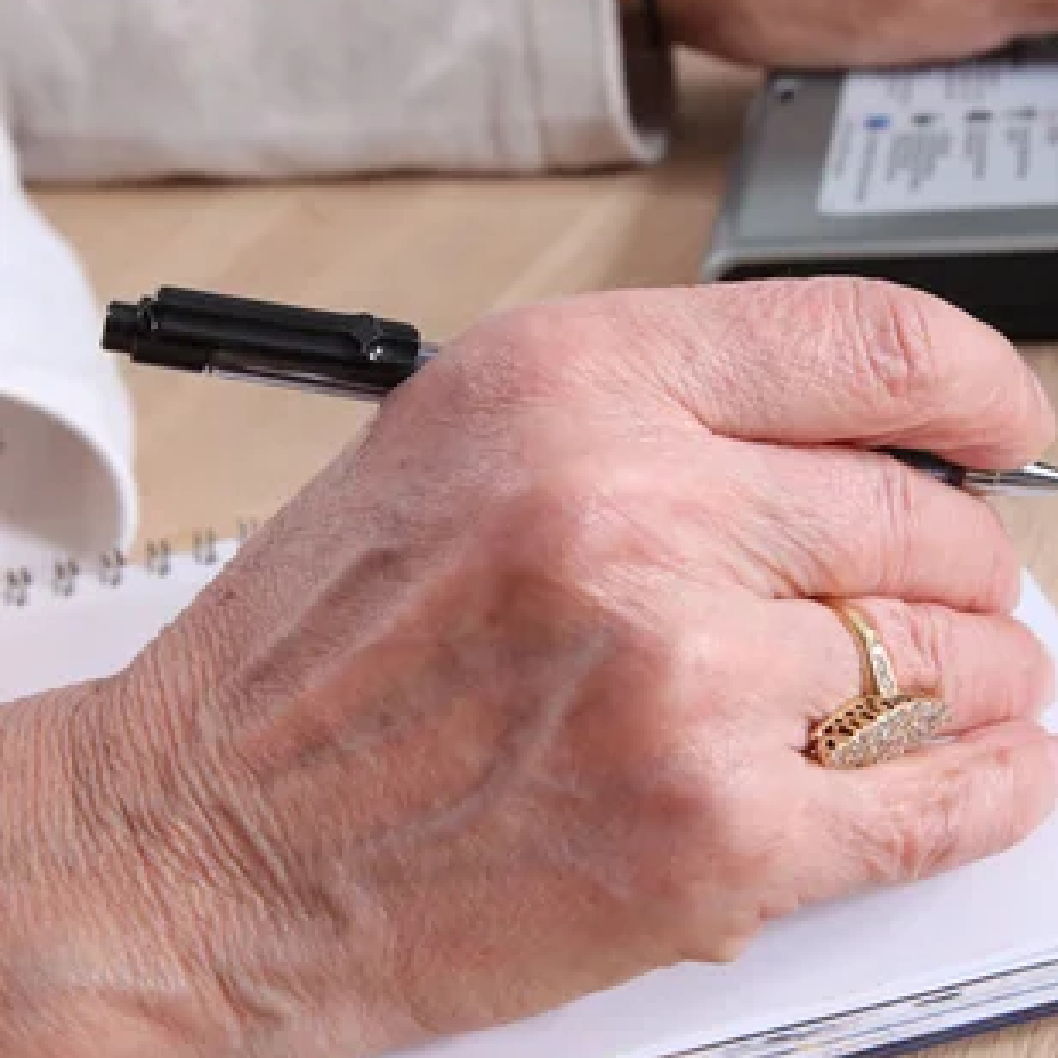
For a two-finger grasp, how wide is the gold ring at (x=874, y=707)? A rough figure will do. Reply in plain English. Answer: It measures about 19 millimeters.
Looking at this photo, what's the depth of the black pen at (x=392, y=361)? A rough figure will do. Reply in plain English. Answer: Looks like 482 millimeters.
